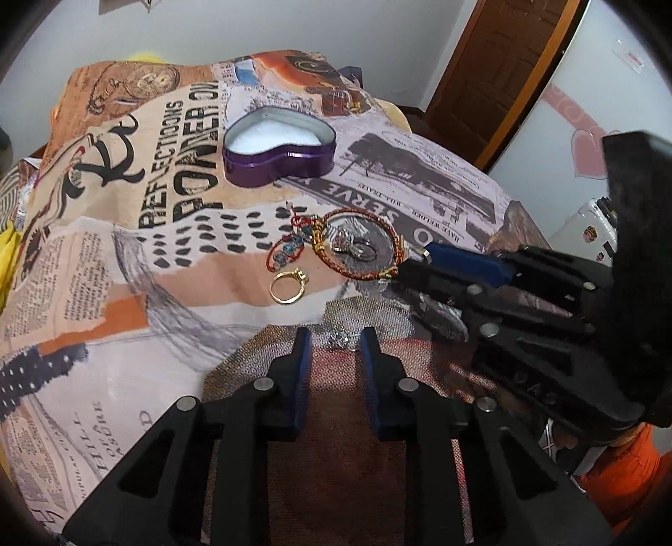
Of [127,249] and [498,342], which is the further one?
[127,249]

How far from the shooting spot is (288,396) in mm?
76

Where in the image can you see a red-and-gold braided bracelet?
(397, 242)

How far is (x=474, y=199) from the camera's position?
23.9 cm

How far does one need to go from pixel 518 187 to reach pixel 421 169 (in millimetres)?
1044

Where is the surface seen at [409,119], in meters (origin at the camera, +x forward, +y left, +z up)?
(1.838, -0.610, 1.273)

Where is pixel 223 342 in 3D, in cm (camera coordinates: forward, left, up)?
(10.5, 5.1, -3.2)

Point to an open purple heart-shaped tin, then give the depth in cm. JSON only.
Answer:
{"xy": [279, 168], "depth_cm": 20.3}

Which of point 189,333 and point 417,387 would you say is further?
point 189,333

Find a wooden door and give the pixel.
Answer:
(496, 72)

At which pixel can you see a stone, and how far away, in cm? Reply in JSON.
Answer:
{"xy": [288, 286], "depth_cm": 15.0}

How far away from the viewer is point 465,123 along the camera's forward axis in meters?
1.557

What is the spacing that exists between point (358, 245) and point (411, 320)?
2.50 inches

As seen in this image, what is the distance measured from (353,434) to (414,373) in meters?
0.046

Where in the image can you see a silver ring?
[359,248]

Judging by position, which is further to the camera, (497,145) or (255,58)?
(497,145)

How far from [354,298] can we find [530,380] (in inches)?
4.23

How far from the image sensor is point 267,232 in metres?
0.173

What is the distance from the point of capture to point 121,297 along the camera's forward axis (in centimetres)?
9.7

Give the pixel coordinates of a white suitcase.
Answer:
[592,227]

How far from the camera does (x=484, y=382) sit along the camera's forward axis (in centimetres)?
12.4

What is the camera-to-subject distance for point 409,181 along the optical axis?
231 millimetres

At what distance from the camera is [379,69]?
1.406 m
